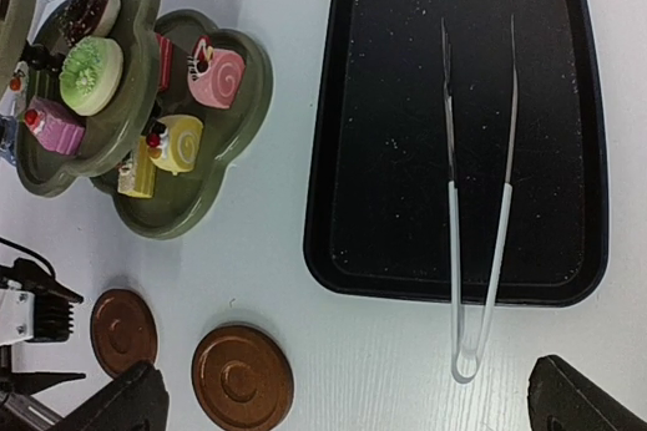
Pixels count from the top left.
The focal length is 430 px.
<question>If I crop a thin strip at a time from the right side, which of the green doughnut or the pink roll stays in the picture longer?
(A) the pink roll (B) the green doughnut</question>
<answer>(B)</answer>
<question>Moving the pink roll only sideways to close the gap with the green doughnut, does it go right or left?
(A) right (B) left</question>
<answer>(B)</answer>
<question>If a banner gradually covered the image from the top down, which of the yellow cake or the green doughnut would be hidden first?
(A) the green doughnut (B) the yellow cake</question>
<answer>(A)</answer>
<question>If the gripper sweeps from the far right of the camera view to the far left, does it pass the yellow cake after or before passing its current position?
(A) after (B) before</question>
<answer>(A)</answer>
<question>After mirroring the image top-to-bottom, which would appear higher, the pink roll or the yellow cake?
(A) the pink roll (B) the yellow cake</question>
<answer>(B)</answer>
